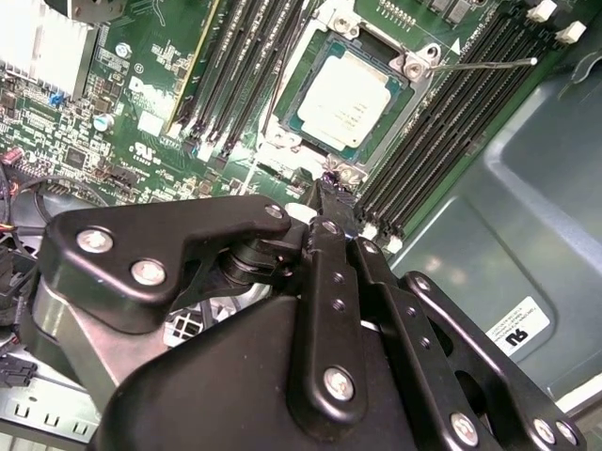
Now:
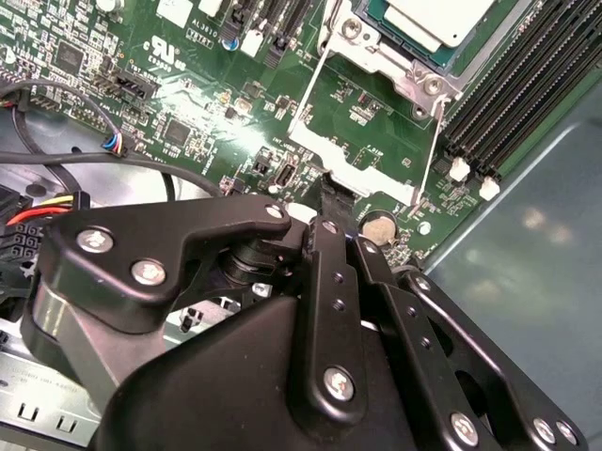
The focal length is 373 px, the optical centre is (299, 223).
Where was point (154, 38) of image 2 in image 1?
[137, 143]
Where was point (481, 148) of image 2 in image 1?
[387, 214]
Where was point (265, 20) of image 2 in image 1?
[216, 131]
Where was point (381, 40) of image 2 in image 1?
[302, 143]
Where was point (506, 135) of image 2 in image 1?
[407, 203]
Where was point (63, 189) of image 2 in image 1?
hidden
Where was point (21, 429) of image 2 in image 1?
[45, 432]
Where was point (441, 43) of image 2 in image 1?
[345, 145]
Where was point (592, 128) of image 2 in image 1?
[462, 202]
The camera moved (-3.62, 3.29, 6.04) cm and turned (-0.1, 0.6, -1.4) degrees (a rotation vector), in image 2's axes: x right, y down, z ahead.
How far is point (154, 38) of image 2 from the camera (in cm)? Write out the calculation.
In image 1: (137, 143)
Lens distortion: small
With the camera's turn undone = (137, 143) rotated by (0.1, -0.6, 1.4) degrees = (134, 138)
Shift in y = 138 - 38 = 100 px
Pixels from centre = 138 - 223 = -85 px
Depth = (focal length × move down - pixels from centre × move ahead) / shift = (373 × 3.29 - (-85) × 6.04) / 100 = (1227.17 - (-513.4)) / 100 = 1740.57 / 100 = 17.4 cm
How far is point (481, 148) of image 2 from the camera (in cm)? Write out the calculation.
In image 1: (387, 214)
Lens distortion: small
With the camera's turn undone = (387, 214) rotated by (0.1, -0.6, 1.4) degrees = (383, 215)
Shift in x = 383 - 481 = -98 px
Pixels from centre = 383 - 299 = 84 px
Depth = (focal length × move right - pixels from centre × move ahead) / shift = (373 × (-3.62) - 84 × 6.04) / (-98) = (-1350.26 - 507.36) / (-98) = -1857.62 / (-98) = 19.0 cm
